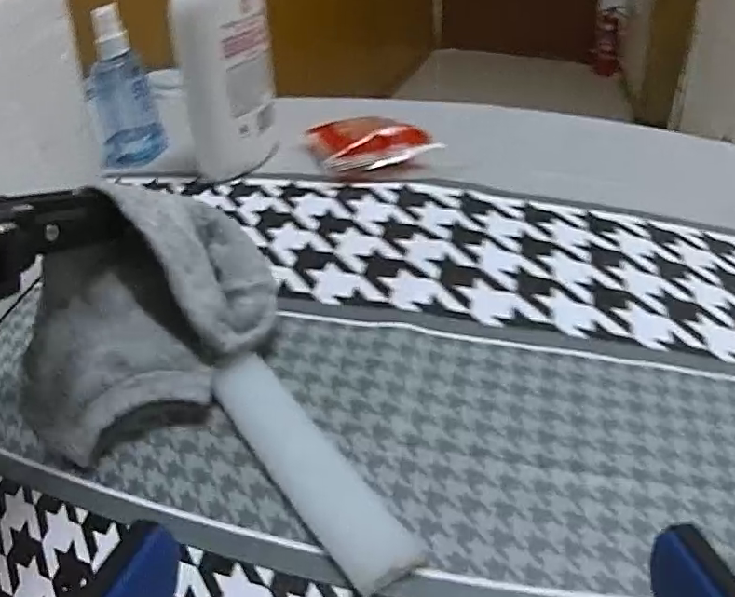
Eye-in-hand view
<question>If you measured straight from the spot at pixel x=441, y=64 to the spot at pixel x=496, y=74 with a ruler, what would you get?
Options: 0.4 m | 0.2 m</question>
<answer>0.4 m</answer>
<question>is the spot at pixel x=441, y=64 behind the spot at pixel x=580, y=93 depth-wise
Options: Yes | No</question>
<answer>Yes</answer>
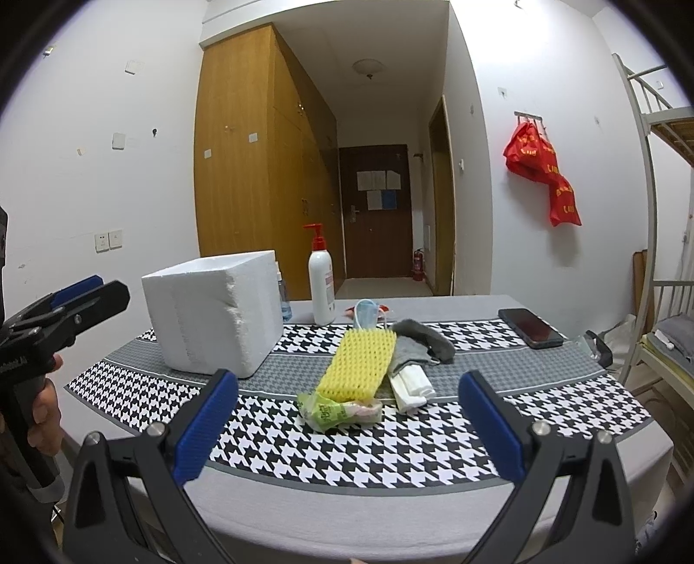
<question>If you measured straight from the spot at pixel x=132, y=278 to the spot at pixel x=306, y=202 with a ruler, what would you get?
Options: 1.6 m | 0.8 m | 3.4 m | 7.1 m</question>
<answer>1.6 m</answer>
<question>is the spot at pixel x=233, y=221 behind the spot at pixel x=384, y=172 depth-wise
Options: Yes | No</question>
<answer>No</answer>
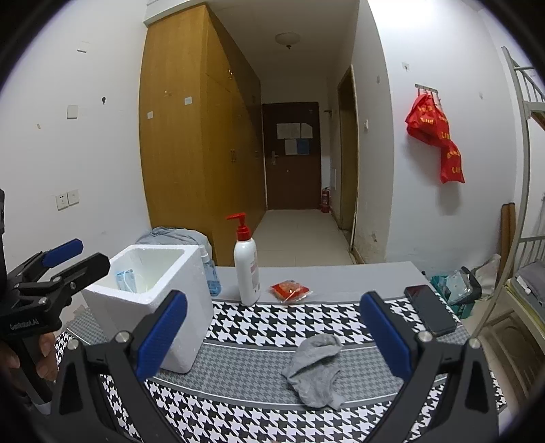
<question>If you measured straight from the spot at pixel x=264, y=221 to the spot at pixel x=344, y=222 with a ruler, what would you get?
Options: 0.7 m | 2.2 m | 1.3 m | 0.4 m</question>
<answer>1.3 m</answer>
<question>is the spot at pixel x=189, y=330 behind the spot at pixel x=126, y=126 depth-wise
Options: Yes | No</question>
<answer>No</answer>
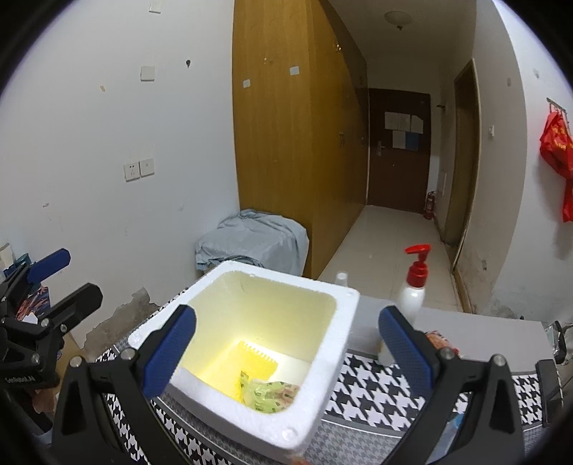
<question>If you measured straight from the spot at pixel x=127, y=207 to the spot at pixel x=307, y=185 with a ruler, what would you get?
Options: 0.6 m | 2.0 m | 1.0 m | 0.3 m</question>
<answer>1.0 m</answer>
<question>is the spot at pixel x=399, y=396 behind the spot at pixel x=206, y=130 depth-wise
Options: Yes | No</question>
<answer>No</answer>
